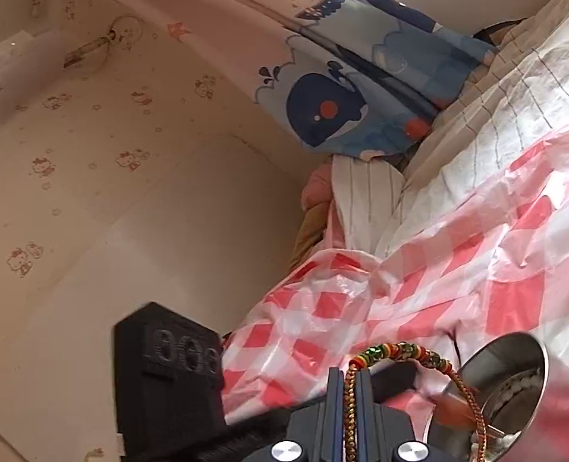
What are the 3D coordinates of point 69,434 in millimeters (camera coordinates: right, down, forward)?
(-590, 480, 720)

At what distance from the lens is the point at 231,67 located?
1.051 meters

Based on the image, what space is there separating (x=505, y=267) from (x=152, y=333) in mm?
288

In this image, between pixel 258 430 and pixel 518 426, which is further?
pixel 518 426

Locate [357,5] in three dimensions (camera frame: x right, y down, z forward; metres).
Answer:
(0.159, -0.613, 0.830)

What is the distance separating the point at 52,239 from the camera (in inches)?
39.03

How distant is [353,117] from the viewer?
99.1 cm

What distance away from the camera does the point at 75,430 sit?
0.733 meters

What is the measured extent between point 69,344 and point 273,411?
969 mm

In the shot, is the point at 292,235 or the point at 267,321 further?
the point at 292,235

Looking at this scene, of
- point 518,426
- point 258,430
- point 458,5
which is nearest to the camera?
point 258,430

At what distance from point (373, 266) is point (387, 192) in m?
0.244

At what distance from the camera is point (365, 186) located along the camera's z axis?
852 mm

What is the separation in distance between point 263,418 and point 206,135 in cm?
143.1

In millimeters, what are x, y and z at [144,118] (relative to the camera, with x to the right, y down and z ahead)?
(-582, -474, 1380)

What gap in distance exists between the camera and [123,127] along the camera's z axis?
4.327ft

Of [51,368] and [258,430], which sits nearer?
[258,430]

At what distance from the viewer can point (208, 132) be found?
57.22 inches

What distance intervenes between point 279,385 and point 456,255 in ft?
1.078

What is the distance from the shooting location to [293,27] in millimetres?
886

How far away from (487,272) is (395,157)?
2.138 feet

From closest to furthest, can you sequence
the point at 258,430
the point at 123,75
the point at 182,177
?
1. the point at 258,430
2. the point at 182,177
3. the point at 123,75

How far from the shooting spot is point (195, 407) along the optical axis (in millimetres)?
183
